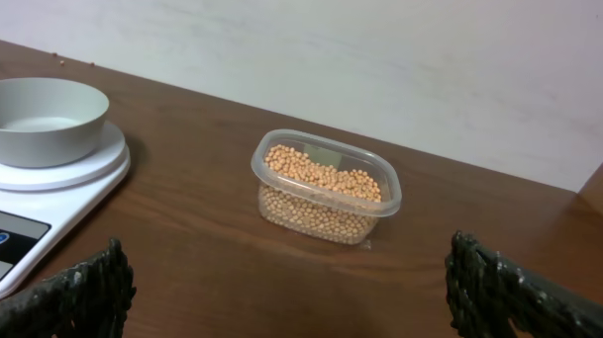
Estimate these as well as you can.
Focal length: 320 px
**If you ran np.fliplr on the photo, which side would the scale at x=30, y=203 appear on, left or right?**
Right

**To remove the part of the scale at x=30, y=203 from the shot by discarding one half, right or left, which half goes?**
Left

